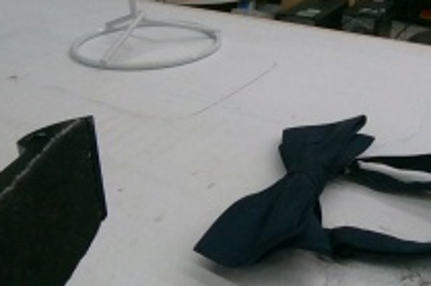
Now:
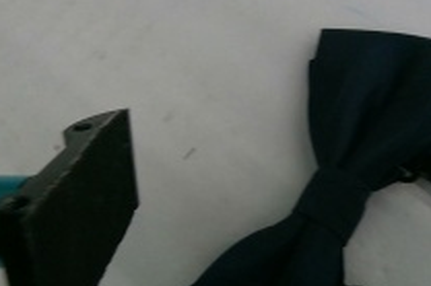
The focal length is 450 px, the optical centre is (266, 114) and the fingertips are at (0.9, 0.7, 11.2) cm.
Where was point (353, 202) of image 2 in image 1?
[316, 171]
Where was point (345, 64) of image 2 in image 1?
[298, 137]
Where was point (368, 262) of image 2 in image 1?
[334, 218]
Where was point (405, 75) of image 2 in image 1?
[331, 131]
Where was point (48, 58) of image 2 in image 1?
[112, 154]
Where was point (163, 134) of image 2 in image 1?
[193, 180]
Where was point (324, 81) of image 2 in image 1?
[289, 143]
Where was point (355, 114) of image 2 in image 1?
[309, 149]
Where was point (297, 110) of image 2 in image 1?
[275, 162]
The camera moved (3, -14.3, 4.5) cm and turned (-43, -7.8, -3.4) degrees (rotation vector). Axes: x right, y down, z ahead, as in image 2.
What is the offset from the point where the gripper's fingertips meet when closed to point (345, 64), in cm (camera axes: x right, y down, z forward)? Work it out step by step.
Match in image 1: (298, 137)
Lens distortion: small
Without the rotation = (298, 137) rotated by (43, 7.8, 3.4) degrees = (395, -264)
Parallax in y = -264 - 64 = -328 px
Pixels from centre = -264 - 114 = -378 px
Depth = (focal length * move down - pixels from centre * move ahead) / parallax = (450 * (-14.3) - (-378) * 4.5) / (-328) = (-6435 - (-1701)) / (-328) = -4734 / (-328) = 14.4 cm
Right of the camera = (x - centre x) * depth / focal length = (345 - 266) * 14.4 / 450 = 2.5 cm
Down from the camera = (y - centre y) * depth / focal length = (64 - 114) * 14.4 / 450 = -1.6 cm
Offset = (right, down, depth) - fingertips = (2.5, -1.6, 14.4) - (0.9, 0.7, 11.2) = (1.6, -2.3, 3.2) cm
Between the fingers? no
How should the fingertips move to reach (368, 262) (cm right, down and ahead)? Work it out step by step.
Match in image 1: (334, 218)
Lens distortion: small
Without the rotation = (334, 218) rotated by (43, 7.8, 3.4) degrees = (418, -141)
Parallax in y = -141 - 262 = -403 px
Pixels from centre = -141 - 114 = -255 px
Depth = (focal length * move down - pixels from centre * move ahead) / parallax = (450 * (-14.3) - (-255) * 4.5) / (-403) = (-6435 - (-1147.5)) / (-403) = -5287.5 / (-403) = 13.1 cm
Right of the camera = (x - centre x) * depth / focal length = (368 - 266) * 13.1 / 450 = 3.0 cm
Down from the camera = (y - centre y) * depth / focal length = (262 - 114) * 13.1 / 450 = 4.3 cm
Offset = (right, down, depth) - fingertips = (3.0, 4.3, 13.1) - (0.9, 0.7, 11.2) = (2.1, 3.6, 1.9) cm
Between the fingers? no
